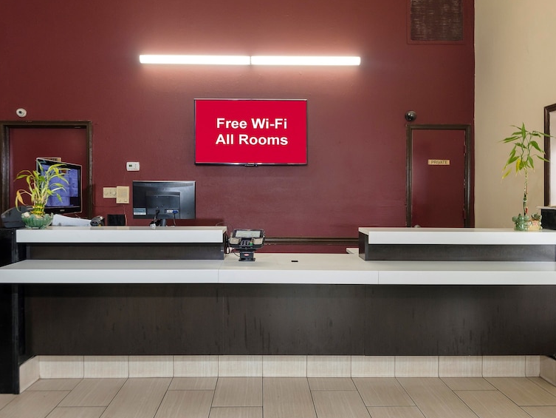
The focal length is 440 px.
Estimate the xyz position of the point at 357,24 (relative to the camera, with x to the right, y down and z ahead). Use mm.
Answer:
(952, -2195, 5264)

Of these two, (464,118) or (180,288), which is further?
(464,118)

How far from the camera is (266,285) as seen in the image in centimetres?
300

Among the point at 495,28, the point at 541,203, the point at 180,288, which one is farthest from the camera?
the point at 495,28

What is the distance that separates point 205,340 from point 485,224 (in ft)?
12.0

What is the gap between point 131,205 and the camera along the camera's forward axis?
5187 mm

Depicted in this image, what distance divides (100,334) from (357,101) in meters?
3.83

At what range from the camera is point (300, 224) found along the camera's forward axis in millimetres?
5294

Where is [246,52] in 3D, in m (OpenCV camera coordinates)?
(-0.38, -1.86, 5.23)

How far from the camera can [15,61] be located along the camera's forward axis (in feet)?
16.9

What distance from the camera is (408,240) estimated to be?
295cm

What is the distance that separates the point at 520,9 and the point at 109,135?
4.64 metres

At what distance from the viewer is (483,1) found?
5146 mm

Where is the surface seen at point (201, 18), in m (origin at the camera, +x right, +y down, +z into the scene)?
(-0.91, -2.26, 5.21)

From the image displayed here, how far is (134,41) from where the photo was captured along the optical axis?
517cm

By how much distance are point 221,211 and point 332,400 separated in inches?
116

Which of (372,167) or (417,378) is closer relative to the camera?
(417,378)

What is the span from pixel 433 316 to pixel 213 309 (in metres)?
1.52

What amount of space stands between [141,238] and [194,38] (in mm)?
3243

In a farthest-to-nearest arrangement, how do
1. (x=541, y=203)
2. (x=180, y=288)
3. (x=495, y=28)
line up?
(x=495, y=28) > (x=541, y=203) > (x=180, y=288)

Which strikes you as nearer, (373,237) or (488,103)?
(373,237)

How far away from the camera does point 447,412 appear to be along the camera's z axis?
103 inches

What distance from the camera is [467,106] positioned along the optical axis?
532 centimetres
